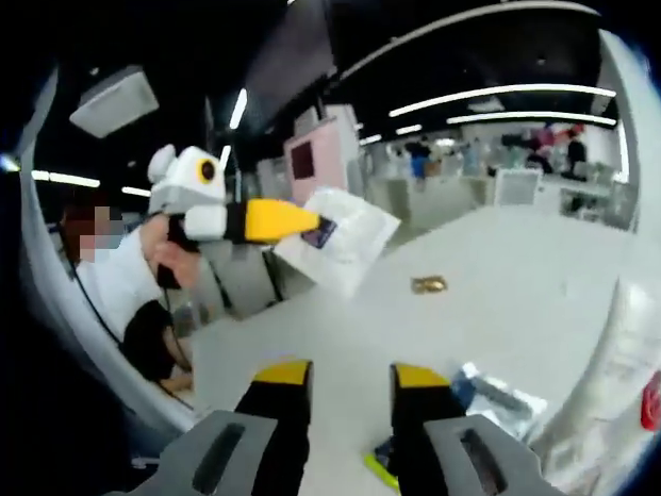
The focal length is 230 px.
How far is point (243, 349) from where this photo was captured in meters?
0.336

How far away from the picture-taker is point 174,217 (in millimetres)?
153

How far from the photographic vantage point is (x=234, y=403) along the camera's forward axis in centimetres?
22.5

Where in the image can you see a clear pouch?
[346, 240]

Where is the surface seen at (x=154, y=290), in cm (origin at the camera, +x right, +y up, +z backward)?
(-18.1, -4.0, -17.7)

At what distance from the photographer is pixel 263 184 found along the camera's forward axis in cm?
411.6

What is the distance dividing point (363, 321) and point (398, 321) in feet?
0.187

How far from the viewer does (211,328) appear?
16.47 inches

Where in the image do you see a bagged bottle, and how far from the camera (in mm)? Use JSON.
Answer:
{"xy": [497, 395], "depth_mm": 147}

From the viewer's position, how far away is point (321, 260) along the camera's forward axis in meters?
0.142

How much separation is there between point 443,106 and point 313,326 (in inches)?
178.23

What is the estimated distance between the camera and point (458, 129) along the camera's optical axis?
10.952 ft

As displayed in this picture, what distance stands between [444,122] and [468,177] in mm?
2222

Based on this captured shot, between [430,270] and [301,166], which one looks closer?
[430,270]

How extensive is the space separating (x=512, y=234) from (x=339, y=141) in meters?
0.557

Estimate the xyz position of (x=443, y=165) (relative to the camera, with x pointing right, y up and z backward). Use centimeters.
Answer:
(145.7, 110.2, -256.3)

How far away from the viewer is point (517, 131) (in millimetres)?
2662

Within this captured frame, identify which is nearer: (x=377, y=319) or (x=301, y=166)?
(x=377, y=319)

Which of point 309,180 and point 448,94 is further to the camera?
point 448,94

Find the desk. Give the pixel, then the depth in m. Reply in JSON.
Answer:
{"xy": [522, 264], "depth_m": 0.357}
